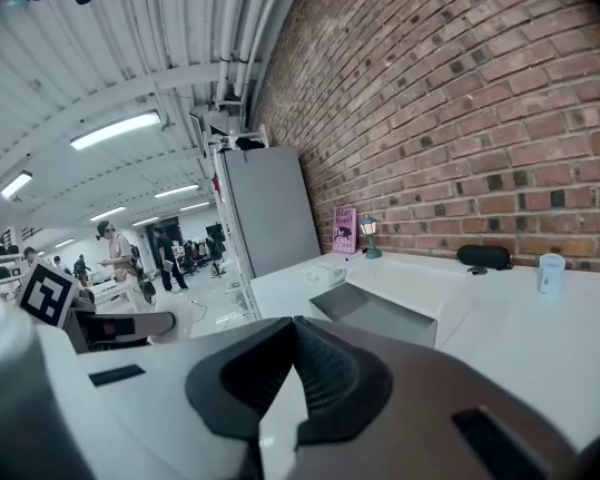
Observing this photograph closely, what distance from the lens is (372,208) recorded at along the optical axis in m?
0.764

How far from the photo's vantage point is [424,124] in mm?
424

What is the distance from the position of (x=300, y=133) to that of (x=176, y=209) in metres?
3.713

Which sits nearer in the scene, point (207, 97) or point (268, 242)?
point (268, 242)

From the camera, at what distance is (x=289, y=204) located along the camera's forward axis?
3.592ft

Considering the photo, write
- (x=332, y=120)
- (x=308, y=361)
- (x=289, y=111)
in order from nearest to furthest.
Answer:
1. (x=308, y=361)
2. (x=332, y=120)
3. (x=289, y=111)

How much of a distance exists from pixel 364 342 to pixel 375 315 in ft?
1.041

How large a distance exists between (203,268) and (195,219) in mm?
1185

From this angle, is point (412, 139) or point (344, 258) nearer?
point (412, 139)

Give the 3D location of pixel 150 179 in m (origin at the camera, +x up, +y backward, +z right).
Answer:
(1.379, -2.947, -3.431)

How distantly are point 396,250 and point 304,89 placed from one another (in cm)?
113.0

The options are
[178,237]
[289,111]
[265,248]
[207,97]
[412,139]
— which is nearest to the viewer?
[412,139]

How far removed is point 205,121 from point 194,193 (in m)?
2.157

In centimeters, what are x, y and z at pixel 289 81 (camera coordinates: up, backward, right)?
(120.5, -99.3, -6.2)

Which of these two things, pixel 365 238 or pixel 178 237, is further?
pixel 178 237

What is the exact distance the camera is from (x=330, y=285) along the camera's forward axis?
1.783 ft

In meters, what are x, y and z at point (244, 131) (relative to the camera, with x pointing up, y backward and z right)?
(1.703, -2.289, -0.864)

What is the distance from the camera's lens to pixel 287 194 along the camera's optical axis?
1.085 m

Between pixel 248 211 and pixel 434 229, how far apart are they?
929 millimetres

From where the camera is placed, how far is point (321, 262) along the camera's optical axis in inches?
33.81

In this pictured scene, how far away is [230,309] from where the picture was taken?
2191 mm

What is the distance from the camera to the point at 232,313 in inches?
81.41

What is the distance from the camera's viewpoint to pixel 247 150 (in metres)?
0.962
